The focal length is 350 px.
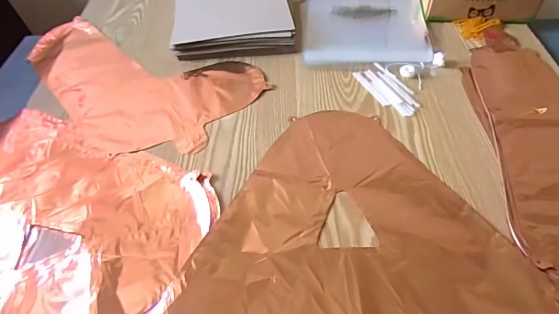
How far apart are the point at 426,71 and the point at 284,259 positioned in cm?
36.7

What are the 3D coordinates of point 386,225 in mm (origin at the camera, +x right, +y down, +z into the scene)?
(116, 74, 378)

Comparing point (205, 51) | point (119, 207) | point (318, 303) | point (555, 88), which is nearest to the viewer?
point (318, 303)

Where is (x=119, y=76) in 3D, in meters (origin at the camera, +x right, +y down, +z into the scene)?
(-0.262, -0.132, 0.587)

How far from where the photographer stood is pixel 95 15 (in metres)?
0.70

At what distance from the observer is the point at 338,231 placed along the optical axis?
0.38 m

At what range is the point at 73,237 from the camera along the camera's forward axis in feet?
1.33

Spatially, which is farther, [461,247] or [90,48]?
[90,48]

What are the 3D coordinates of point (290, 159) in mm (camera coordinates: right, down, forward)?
(15, 3, 448)

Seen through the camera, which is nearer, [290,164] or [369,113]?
[290,164]

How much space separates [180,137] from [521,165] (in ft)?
1.43

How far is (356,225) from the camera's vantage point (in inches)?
15.13

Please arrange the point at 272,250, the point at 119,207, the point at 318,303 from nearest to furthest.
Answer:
the point at 318,303
the point at 272,250
the point at 119,207

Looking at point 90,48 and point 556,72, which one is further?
point 90,48

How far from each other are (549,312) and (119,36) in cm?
73.8

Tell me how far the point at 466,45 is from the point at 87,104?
2.006ft

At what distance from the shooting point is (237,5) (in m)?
0.62

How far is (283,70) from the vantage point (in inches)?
21.82

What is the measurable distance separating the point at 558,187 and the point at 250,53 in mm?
464

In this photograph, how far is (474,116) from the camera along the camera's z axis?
0.47 metres

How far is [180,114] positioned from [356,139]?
254 millimetres

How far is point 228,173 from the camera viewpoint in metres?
0.44

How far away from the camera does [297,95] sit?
0.52m
